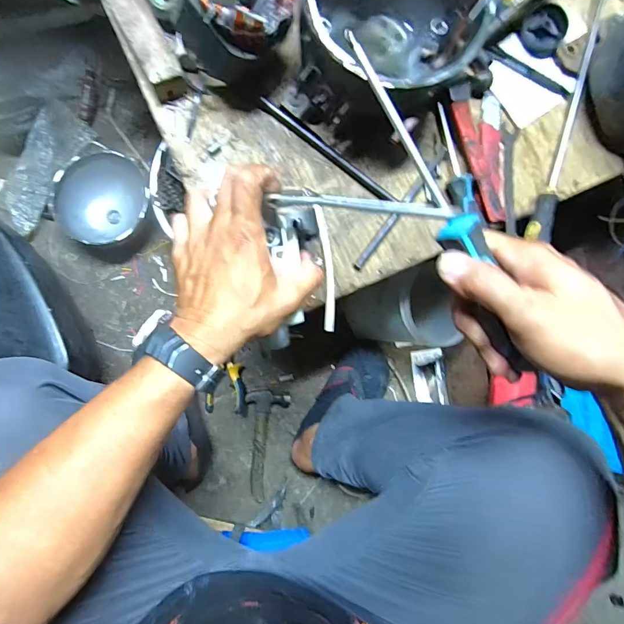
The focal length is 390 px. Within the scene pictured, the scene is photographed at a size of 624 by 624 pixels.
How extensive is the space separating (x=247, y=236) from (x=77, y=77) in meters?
0.73

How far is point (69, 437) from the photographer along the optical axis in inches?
10.01

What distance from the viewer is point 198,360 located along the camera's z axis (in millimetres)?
278

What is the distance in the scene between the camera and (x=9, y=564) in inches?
8.73

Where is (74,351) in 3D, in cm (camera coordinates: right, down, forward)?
(-34.5, 5.6, 52.5)

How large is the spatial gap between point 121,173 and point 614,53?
754 millimetres

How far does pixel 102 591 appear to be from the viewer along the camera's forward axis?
0.36 meters

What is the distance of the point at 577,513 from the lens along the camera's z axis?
349mm

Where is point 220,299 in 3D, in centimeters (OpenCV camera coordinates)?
(-7.0, -1.0, 28.4)

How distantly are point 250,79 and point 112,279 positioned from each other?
47.1 cm

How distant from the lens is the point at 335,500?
788 mm

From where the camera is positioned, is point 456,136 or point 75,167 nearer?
point 456,136

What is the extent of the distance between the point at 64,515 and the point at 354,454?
0.39m

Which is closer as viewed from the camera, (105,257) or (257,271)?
(257,271)

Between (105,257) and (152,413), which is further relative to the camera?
(105,257)

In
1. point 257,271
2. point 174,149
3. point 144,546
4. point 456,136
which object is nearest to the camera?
point 257,271

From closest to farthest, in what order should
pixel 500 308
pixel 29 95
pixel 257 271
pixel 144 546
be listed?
pixel 500 308 → pixel 257 271 → pixel 144 546 → pixel 29 95

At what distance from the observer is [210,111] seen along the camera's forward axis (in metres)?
0.46

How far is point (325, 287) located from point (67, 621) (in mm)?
412

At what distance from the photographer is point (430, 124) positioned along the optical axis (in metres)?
0.50

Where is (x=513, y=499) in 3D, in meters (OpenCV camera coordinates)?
(0.174, 0.164, 0.375)

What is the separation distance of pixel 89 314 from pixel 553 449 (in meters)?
0.74

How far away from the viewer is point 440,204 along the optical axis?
0.28 m
